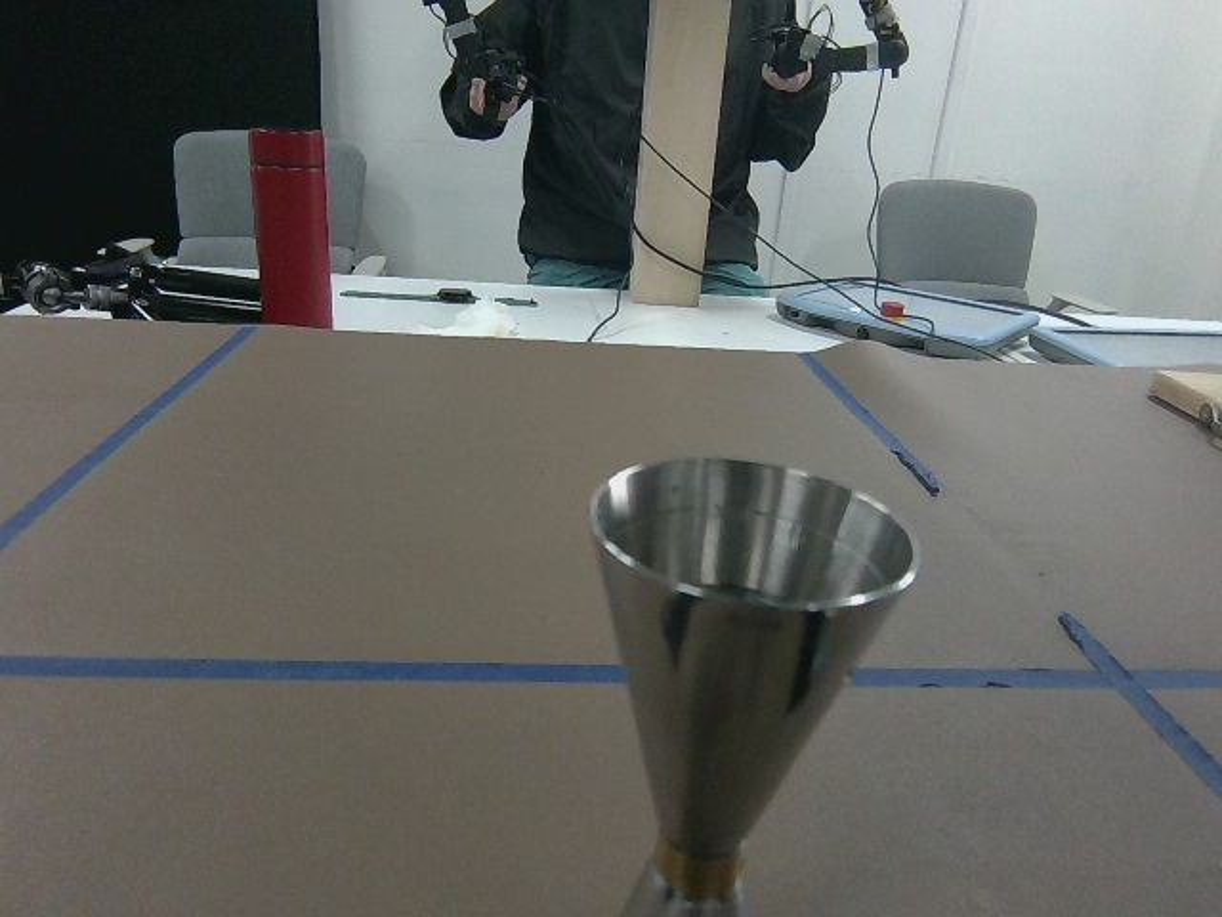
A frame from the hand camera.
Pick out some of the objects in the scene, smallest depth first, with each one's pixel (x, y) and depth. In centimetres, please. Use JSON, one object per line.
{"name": "silver metal jigger", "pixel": [741, 595], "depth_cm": 14.6}
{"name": "red cylinder", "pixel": [289, 176], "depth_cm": 77.1}
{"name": "laptop", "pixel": [1096, 346], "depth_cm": 107.6}
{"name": "laptop", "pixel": [898, 316], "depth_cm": 112.3}
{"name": "wooden post", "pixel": [688, 39], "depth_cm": 113.1}
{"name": "gray office chair", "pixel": [967, 239], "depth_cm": 221.4}

